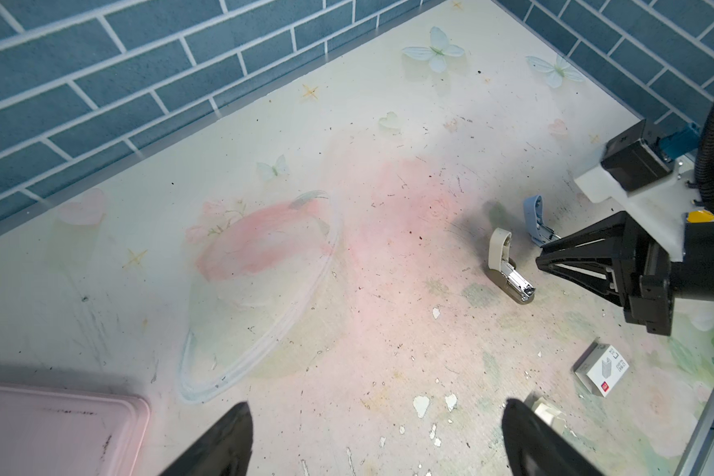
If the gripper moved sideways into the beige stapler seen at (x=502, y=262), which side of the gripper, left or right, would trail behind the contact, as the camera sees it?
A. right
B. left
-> B
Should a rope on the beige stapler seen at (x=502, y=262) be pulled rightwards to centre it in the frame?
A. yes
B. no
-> B
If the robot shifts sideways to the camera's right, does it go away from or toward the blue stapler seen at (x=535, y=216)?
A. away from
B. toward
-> B
